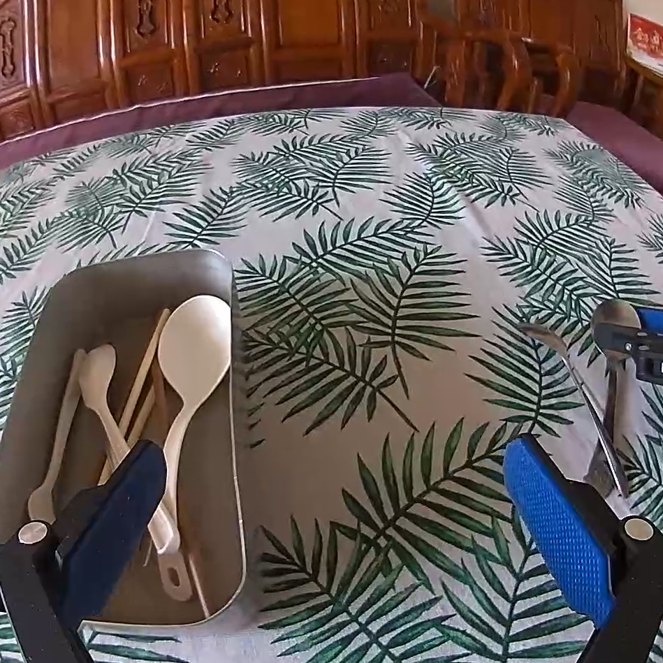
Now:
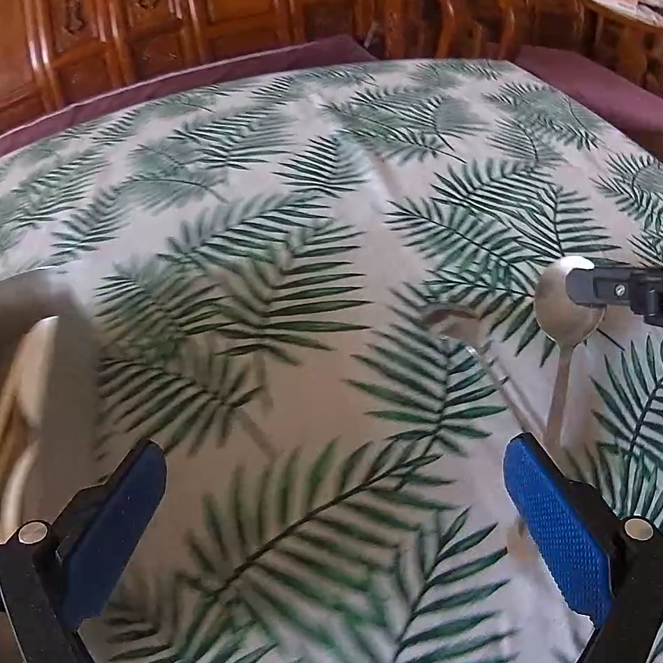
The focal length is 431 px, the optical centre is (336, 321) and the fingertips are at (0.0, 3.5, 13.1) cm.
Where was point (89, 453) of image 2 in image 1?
[243, 421]
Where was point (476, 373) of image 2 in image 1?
[561, 376]
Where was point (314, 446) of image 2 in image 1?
[447, 423]
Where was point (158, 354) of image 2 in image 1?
[300, 341]
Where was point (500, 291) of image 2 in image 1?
[573, 318]
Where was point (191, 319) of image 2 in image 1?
[328, 315]
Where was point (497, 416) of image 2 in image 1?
[577, 409]
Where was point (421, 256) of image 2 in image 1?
[513, 285]
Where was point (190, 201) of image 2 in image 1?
[305, 213]
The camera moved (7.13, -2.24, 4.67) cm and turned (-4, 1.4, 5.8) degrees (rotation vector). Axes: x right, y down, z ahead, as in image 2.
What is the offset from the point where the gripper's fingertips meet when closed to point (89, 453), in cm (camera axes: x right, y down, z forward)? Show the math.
Match in image 1: (243, 421)
Lens distortion: too large to triangulate
Depth ≈ 17.7 cm
Right of the camera ≈ -11.9 cm
Down from the camera ≈ 6.4 cm
From the fingertips = (right, down, depth) − fingertips = (-11.9, 6.4, 17.7) − (0.0, 3.5, 13.1) = (-11.9, 2.9, 4.6) cm
Between the fingers? no
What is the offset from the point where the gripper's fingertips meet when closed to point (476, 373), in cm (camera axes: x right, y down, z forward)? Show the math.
Match in image 1: (561, 376)
Lens distortion: too large to triangulate
Depth ≈ 21.1 cm
Right of the camera ≈ 7.2 cm
Down from the camera ≈ 2.6 cm
From the fingertips = (right, down, depth) − fingertips = (7.2, 2.6, 21.1) − (0.0, 3.5, 13.1) = (7.2, -0.9, 8.0) cm
Between the fingers? no
